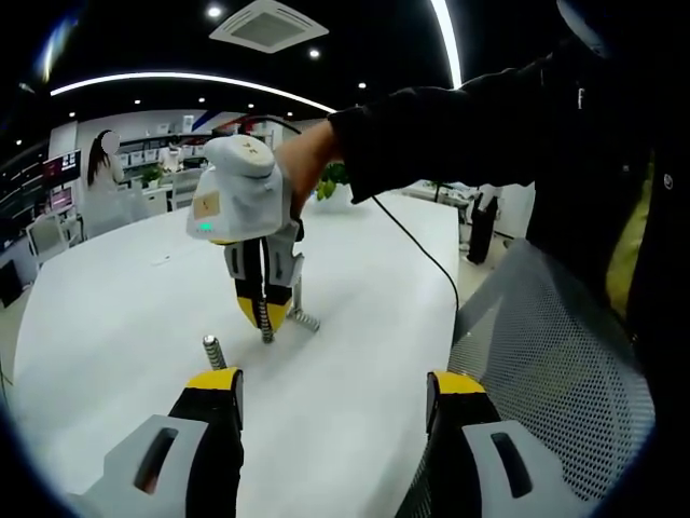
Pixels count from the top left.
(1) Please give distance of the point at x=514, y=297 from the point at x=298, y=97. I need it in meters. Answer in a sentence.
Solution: The point at x=298, y=97 lies at a distance from the point at x=514, y=297 of about 5.609m.
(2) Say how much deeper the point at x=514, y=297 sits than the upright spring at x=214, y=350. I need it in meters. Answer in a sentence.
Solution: How much farther the point at x=514, y=297 is than the upright spring at x=214, y=350 from the camera: 0.060m.
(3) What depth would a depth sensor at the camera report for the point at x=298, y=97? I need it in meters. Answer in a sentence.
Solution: The range from the camera to the point at x=298, y=97 is 4.068m.
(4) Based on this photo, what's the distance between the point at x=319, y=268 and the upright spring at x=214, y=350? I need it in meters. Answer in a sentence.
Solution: The straight-line distance between the point at x=319, y=268 and the upright spring at x=214, y=350 is 0.299m.
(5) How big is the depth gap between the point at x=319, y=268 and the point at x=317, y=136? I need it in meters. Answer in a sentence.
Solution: The front-to-back separation from the point at x=317, y=136 back to the point at x=319, y=268 is 0.260m.
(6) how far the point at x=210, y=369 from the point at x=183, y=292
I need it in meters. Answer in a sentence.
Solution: The distance of the point at x=210, y=369 from the point at x=183, y=292 is about 0.185m.
